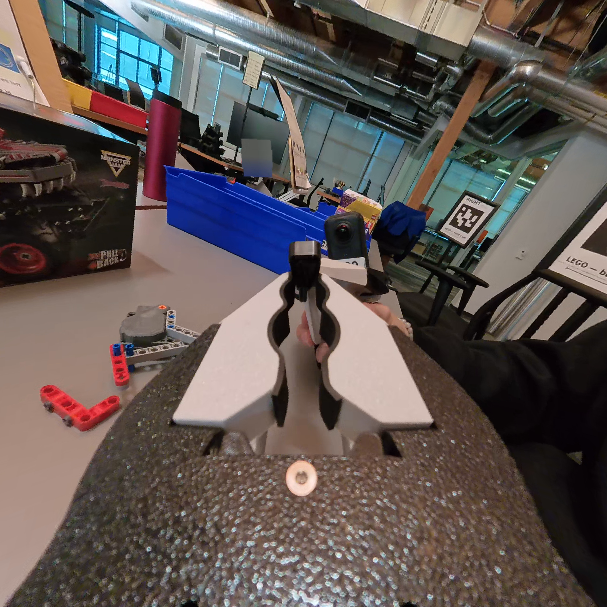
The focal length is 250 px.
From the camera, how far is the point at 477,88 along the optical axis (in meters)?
3.094

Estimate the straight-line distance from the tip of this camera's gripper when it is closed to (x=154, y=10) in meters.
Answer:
7.800

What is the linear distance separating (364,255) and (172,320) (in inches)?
8.29

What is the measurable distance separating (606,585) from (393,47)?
6072 millimetres

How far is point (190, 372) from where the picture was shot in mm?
77

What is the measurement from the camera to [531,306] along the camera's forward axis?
314.8cm

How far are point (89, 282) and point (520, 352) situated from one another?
1.670 feet

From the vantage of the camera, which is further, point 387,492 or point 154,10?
point 154,10

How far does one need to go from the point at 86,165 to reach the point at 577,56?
15.730ft

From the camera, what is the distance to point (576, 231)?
591 millimetres

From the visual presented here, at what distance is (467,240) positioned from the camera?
1710mm

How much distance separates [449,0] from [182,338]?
4572 mm

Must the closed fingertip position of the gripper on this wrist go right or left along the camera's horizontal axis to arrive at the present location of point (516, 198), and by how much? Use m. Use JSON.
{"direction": "right", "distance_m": 3.615}

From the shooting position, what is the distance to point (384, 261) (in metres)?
3.878

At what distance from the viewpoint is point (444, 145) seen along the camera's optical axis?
3393 mm

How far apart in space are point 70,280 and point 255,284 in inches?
8.71

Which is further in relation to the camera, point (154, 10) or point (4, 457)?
point (154, 10)

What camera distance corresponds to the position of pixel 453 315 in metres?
1.480

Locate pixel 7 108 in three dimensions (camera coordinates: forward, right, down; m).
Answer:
(0.178, -0.207, -0.136)

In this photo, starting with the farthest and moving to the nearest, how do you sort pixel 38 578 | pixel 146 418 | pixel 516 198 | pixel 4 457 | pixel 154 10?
1. pixel 154 10
2. pixel 516 198
3. pixel 4 457
4. pixel 146 418
5. pixel 38 578

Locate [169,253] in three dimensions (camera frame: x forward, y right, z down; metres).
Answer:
(0.395, -0.207, -0.077)

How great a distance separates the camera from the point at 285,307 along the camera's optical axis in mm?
106

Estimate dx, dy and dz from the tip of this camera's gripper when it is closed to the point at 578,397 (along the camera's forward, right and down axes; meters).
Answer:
(0.114, 0.288, 0.113)

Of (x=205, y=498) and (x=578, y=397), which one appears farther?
(x=578, y=397)

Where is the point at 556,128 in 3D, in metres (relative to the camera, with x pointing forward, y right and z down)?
(3.329, 3.313, -2.292)

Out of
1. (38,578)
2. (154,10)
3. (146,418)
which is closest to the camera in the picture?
(38,578)

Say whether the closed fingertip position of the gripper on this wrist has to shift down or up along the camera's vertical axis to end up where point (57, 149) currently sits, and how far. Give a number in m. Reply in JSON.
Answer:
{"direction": "up", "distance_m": 0.112}
